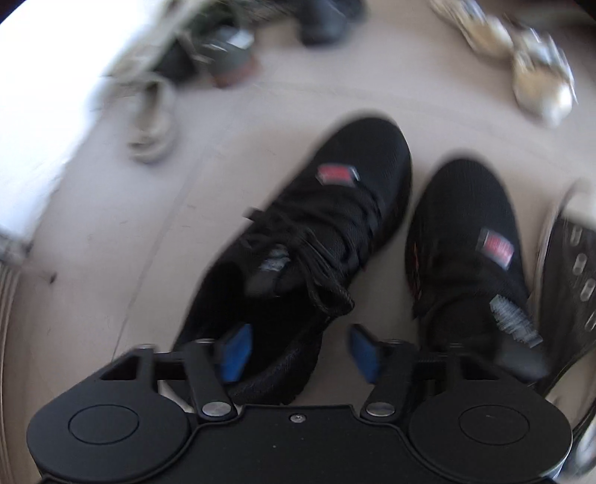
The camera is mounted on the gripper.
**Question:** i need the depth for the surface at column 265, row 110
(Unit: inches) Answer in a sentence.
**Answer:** Looking through the camera, the surface at column 265, row 110 is about 13.6 in away.

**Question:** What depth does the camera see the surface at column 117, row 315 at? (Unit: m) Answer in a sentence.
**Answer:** Seen from the camera, the surface at column 117, row 315 lies at a depth of 0.300 m.

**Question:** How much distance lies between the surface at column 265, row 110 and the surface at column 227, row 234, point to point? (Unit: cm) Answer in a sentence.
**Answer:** The estimated distance from the surface at column 227, row 234 to the surface at column 265, row 110 is 19.2 cm.

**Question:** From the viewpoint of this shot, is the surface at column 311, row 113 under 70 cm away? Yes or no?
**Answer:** Yes.

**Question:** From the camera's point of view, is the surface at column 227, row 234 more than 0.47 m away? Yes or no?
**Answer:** No.

